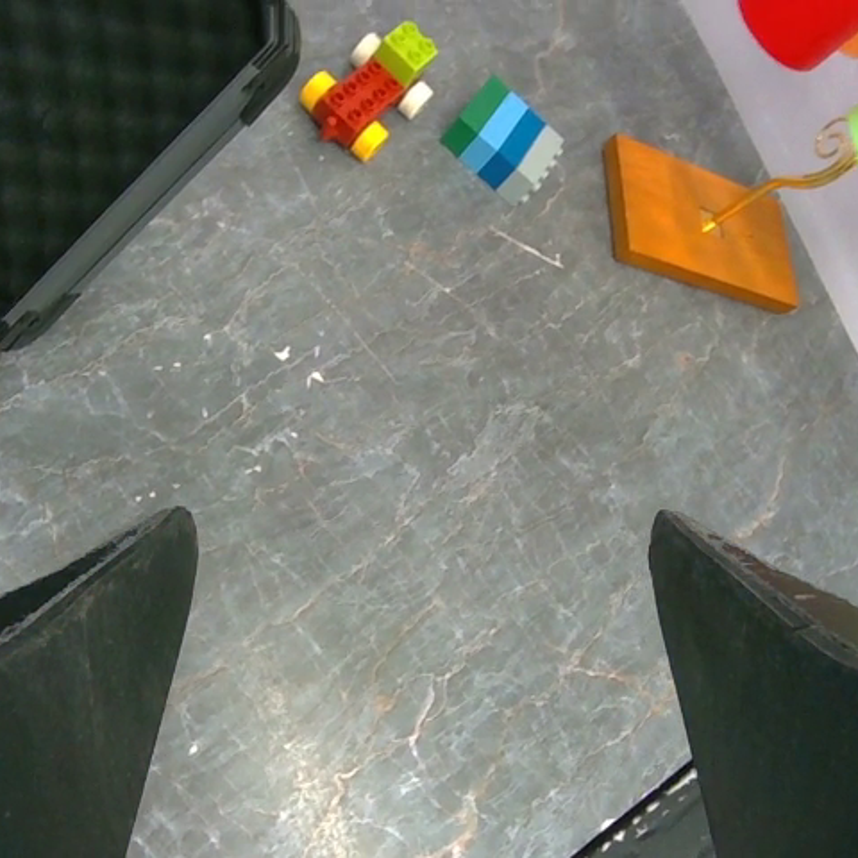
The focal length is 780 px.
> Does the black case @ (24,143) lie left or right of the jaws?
Left
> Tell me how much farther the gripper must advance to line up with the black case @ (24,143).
0.238 m
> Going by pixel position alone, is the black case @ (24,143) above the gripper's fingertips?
Yes
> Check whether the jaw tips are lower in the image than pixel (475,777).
No
